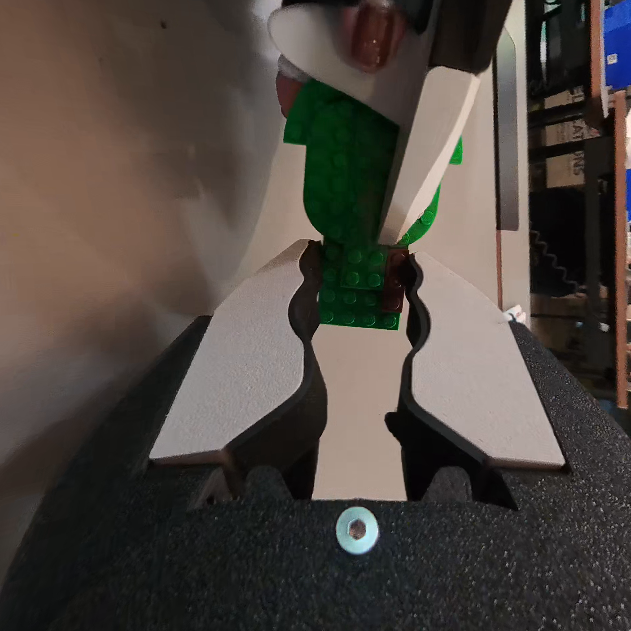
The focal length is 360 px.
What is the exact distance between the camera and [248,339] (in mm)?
89

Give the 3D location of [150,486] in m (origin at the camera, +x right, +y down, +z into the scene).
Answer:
(-0.025, 0.026, 0.065)

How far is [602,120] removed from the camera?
1.355m

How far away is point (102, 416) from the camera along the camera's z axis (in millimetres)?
119

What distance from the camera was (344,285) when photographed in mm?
129

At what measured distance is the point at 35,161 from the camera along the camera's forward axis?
0.333ft

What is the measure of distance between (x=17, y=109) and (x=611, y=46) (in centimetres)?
216.6

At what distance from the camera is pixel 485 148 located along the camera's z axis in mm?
360

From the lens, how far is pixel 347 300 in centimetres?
13.2

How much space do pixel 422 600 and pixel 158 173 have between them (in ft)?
0.425

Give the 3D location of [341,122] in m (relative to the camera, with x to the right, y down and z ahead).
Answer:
(0.009, -0.062, 0.109)

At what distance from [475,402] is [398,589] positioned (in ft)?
0.116

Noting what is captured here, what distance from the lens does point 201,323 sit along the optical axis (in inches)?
3.77

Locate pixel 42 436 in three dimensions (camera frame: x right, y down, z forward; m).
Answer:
(-0.070, 0.030, 0.110)

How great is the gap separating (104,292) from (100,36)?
7.5cm

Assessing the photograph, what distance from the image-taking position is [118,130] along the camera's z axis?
11.4 cm
